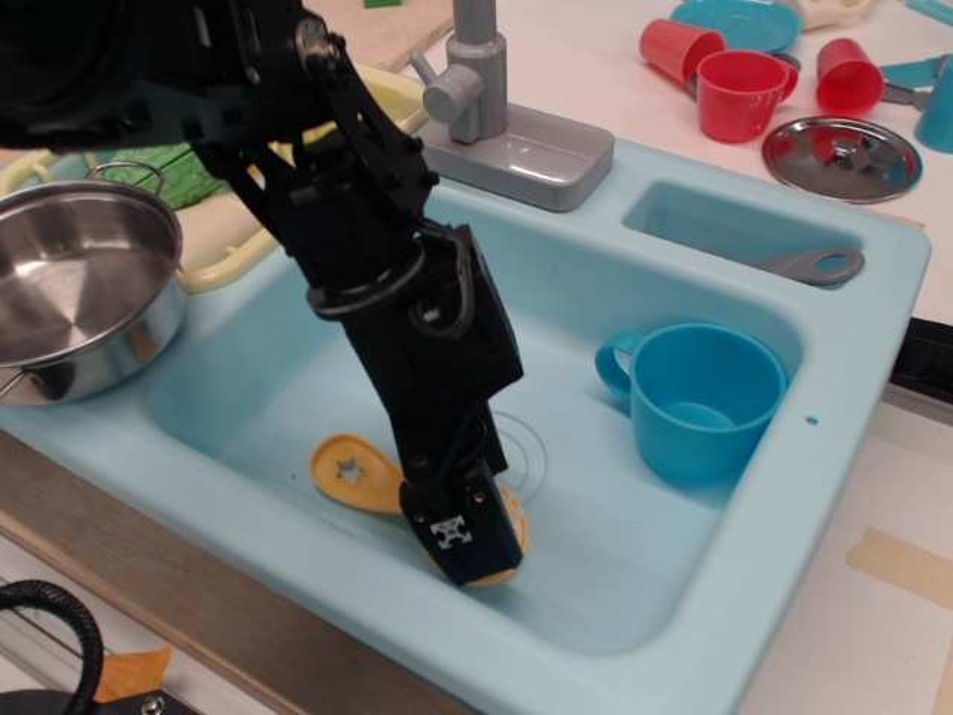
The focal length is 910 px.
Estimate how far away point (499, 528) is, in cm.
28.8
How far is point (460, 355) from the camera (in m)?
0.285
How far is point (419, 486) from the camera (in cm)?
27.8
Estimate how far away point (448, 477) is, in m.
0.276
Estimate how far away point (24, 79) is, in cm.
17.2
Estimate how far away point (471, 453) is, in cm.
35.5
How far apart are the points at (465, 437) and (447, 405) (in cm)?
6.6
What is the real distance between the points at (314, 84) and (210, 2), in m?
0.033
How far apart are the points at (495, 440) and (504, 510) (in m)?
0.063
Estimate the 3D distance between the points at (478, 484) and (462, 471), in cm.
0.7
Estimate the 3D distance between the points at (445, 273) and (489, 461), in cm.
11.0
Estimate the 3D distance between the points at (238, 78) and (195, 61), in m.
0.015
